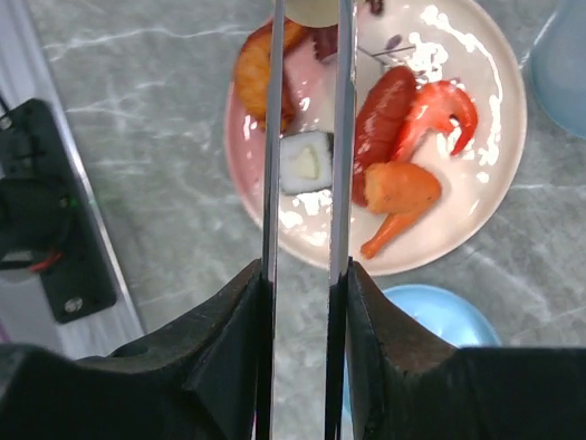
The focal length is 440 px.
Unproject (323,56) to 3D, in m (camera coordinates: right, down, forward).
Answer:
(0.021, -0.112, 0.299)

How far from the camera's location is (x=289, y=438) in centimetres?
35.7

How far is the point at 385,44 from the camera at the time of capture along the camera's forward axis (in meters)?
0.30

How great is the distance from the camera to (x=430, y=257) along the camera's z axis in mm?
292

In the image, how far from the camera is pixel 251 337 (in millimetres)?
104

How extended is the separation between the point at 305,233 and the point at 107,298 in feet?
0.64

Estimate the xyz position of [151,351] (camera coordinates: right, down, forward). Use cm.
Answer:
(-2.4, 2.2, 7.6)

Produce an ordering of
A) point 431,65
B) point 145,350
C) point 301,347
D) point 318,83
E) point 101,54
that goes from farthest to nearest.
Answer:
point 101,54 → point 301,347 → point 318,83 → point 431,65 → point 145,350

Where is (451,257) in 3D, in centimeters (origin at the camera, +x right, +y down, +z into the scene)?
(11.1, 2.6, 30.1)

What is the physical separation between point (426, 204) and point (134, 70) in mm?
268

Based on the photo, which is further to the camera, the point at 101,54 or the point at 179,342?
the point at 101,54

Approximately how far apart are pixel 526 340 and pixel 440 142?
0.15 m

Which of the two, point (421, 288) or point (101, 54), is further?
point (101, 54)

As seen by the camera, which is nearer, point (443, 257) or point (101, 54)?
point (443, 257)

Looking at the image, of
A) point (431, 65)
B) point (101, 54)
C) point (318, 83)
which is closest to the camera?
point (431, 65)

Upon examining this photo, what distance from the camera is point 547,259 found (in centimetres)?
28.0

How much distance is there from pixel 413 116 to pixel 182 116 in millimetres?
190

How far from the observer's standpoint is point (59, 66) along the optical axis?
40.4cm

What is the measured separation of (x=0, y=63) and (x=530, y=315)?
1.641 ft

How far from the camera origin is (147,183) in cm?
38.2

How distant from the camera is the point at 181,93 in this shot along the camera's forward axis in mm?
364

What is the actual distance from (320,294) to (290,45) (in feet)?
0.61

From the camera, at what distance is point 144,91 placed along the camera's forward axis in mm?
375
